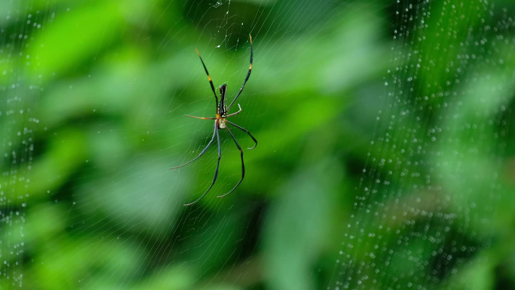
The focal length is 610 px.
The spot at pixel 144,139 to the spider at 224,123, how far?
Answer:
63 mm
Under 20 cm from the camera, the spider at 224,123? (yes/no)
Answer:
no
